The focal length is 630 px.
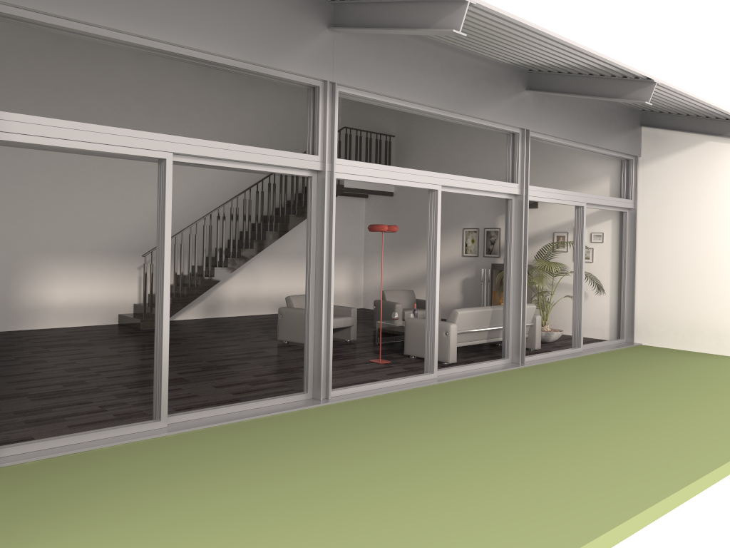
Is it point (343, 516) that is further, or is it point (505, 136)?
point (505, 136)

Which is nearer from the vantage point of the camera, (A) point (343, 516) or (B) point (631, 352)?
(A) point (343, 516)

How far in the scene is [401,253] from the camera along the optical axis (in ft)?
47.5

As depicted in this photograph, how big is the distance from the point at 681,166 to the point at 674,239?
44.9 inches

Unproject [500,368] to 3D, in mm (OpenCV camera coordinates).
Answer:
(1694, 1483, 7880)

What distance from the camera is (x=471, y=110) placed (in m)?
7.44

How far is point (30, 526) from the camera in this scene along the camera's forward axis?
10.8ft

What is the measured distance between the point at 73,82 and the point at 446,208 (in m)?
7.73

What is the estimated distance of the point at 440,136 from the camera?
44.8 feet

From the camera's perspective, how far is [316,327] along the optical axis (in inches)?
240

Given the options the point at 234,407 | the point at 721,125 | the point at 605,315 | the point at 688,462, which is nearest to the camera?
the point at 688,462

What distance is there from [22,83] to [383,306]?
7574 mm

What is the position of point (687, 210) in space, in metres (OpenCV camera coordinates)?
(5.01, -0.60, 9.81)

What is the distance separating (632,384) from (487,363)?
1.69 metres

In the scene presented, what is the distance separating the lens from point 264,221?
44.1 ft

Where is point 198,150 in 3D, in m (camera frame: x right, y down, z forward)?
(-1.37, -0.82, 5.20)

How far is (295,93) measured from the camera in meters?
15.2

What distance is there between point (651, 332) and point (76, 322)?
31.8 ft

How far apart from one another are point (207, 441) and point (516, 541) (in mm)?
2504

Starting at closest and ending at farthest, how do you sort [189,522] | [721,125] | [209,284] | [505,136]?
[189,522], [721,125], [209,284], [505,136]

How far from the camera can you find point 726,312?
9379mm

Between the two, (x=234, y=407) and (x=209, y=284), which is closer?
(x=234, y=407)

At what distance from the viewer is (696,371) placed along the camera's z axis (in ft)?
26.5
